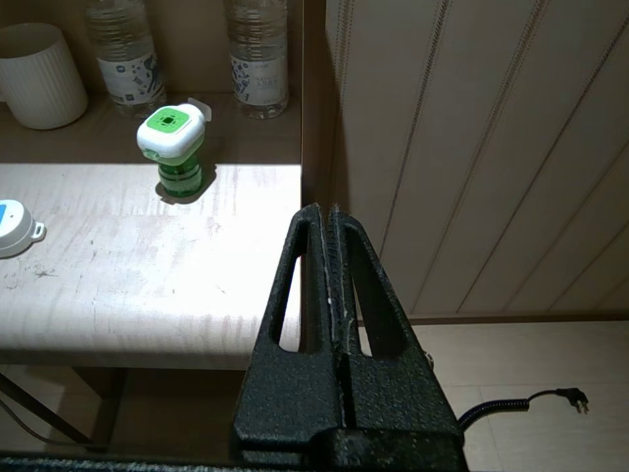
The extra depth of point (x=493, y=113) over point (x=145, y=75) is 10.6 cm.
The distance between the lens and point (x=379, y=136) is 62.0 cm.
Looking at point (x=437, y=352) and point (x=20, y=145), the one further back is point (x=437, y=352).
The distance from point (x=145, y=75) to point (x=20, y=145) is 16.8 cm.
